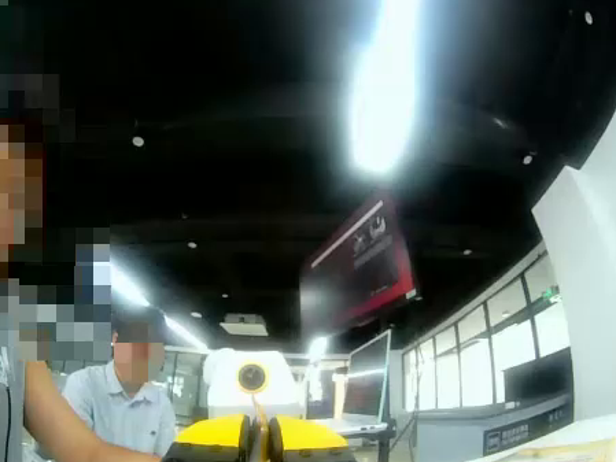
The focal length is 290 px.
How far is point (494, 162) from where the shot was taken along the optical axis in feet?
8.12

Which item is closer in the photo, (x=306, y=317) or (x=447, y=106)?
(x=306, y=317)

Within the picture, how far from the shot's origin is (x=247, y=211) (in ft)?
9.47

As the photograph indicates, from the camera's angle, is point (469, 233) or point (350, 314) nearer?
point (350, 314)

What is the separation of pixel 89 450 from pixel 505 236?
4.40 m

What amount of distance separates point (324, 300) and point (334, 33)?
5.541ft

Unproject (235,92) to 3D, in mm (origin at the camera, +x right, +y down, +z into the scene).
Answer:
(-490, -1042, 1925)

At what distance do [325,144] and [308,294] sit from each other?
146.8 cm

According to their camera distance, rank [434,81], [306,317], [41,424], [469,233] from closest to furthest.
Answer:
1. [41,424]
2. [306,317]
3. [434,81]
4. [469,233]

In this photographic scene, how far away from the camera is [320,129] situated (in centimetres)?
223.0

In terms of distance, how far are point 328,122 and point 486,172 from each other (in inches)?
68.31

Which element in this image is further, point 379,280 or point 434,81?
point 434,81

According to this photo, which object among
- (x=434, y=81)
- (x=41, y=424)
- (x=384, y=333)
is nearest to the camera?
(x=41, y=424)

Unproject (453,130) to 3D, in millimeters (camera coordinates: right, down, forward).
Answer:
(1293, -918, 2236)

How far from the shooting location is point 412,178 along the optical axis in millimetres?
2676

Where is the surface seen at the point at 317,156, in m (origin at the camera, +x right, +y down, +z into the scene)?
(0.093, -0.637, 2.444)

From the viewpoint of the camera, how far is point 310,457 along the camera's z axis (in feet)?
0.21

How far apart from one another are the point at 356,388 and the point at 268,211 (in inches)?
88.13

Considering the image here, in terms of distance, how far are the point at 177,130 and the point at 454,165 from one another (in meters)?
2.50

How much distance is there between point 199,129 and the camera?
2.12 meters

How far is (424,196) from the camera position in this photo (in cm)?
287.0

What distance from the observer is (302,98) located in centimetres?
201.3

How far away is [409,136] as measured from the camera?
2308 mm
